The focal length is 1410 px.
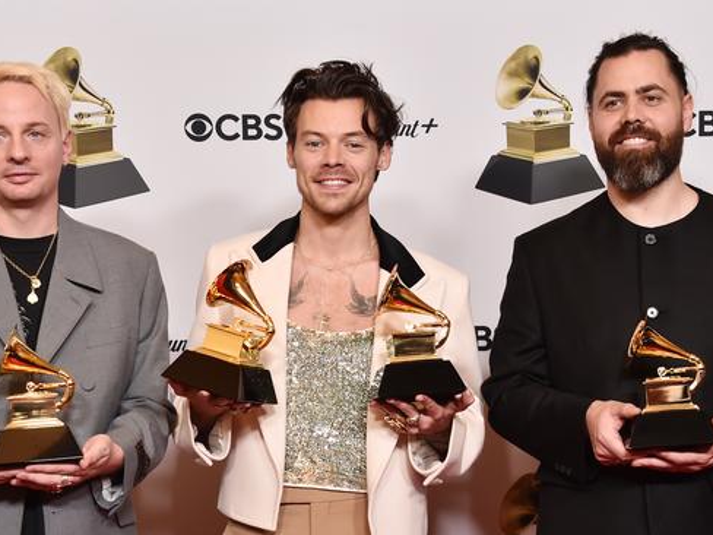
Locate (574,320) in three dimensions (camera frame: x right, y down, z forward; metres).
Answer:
(0.44, 0.11, 2.84)

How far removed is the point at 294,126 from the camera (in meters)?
3.03

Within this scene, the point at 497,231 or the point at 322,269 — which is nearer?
the point at 322,269

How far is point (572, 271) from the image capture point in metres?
2.88

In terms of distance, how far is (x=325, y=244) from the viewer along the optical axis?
305 centimetres

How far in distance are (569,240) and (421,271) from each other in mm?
320

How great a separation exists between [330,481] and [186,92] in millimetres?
1372

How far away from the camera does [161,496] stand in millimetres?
3836

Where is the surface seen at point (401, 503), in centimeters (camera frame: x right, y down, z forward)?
(9, 48, 287)

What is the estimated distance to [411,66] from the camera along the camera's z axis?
3818 mm

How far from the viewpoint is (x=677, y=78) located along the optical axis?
9.68ft

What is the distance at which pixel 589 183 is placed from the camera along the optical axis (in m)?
3.85

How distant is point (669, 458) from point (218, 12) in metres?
1.88

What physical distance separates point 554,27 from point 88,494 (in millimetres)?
1884

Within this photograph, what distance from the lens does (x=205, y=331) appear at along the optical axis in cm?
296

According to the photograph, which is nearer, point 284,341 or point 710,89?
point 284,341

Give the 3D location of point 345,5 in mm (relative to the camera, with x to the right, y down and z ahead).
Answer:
(-30, -713, 3840)

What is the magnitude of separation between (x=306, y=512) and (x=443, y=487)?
1045 millimetres

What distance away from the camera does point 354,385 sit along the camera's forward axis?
2903mm

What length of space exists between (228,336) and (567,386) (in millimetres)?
685

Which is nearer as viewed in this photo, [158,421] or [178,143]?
[158,421]
